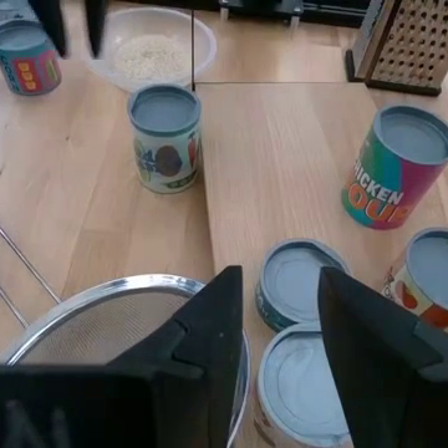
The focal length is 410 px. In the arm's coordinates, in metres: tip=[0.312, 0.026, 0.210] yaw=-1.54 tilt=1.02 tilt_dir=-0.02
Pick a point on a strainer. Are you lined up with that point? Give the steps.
Strainer: at (98, 322)
Spot straight below the gripper: (231, 443)
Offset right in the image ≈ -0.103 m
Offset up in the image ≈ 0.076 m
Image right, in the arm's axes = (cos(yaw), sin(yaw)) = (cos(-1.54), sin(-1.54)) = (0.031, -1.000)
Image up, in the arm's axes = (-sin(yaw), cos(yaw)) = (1.000, 0.031)
Move = offset right × image right + offset up × image up = -0.103 × (0.031, -1.000) + 0.076 × (1.000, 0.031) = (0.073, 0.105) m
Goal = tip + move = (0.312, 0.026) + (0.073, 0.105) = (0.385, 0.131) m
Length of the move = √(0.073² + 0.105²) = 0.128 m
Lined up (within 0.02 m)? 0.128 ≥ 0.02, so no
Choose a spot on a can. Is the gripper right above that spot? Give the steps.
Can: at (411, 144)
Spot straight below the gripper: (231, 443)
Offset right in the image ≈ 0.126 m
Offset up in the image ≈ 0.185 m
Image right, in the arm's axes = (cos(yaw), sin(yaw)) = (cos(-1.54), sin(-1.54)) = (0.031, -1.000)
Image up, in the arm's axes = (-sin(yaw), cos(yaw)) = (1.000, 0.031)
Move = offset right × image right + offset up × image up = 0.126 × (0.031, -1.000) + 0.185 × (1.000, 0.031) = (0.189, -0.120) m
Goal = tip + move = (0.312, 0.026) + (0.189, -0.120) = (0.501, -0.094) m
Length of the move = √(0.189² + (-0.120)²) = 0.224 m
Lined up (within 0.02 m)? 0.224 ≥ 0.02, so no
